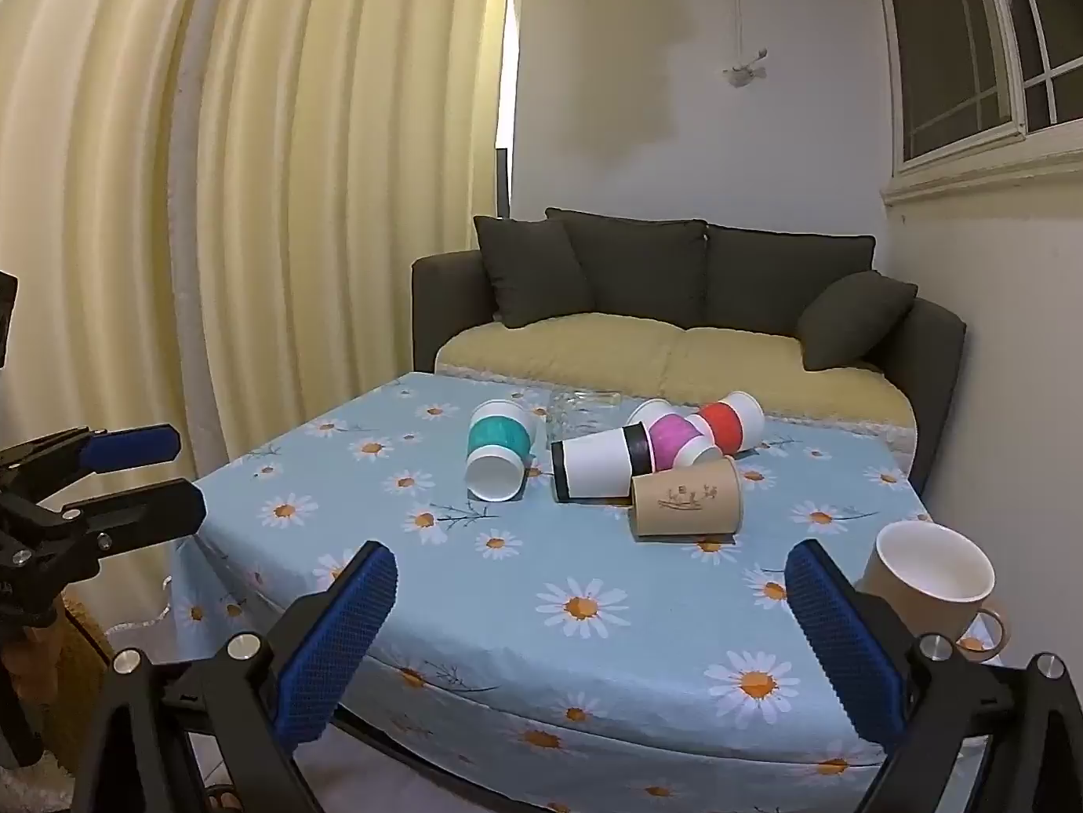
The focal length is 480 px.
Query: To bring the beige mug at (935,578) to the brown cup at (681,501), is the motion to the right or to the left in the image?
a. right
b. left
Result: b.
Query: Would the brown cup be too wide for fingers opened to 0.023 m?
a. Yes
b. No
Result: a.
Query: Using the beige mug as the baseline, is the brown cup farther from the camera or closer to it?
a. closer
b. farther
Result: b.
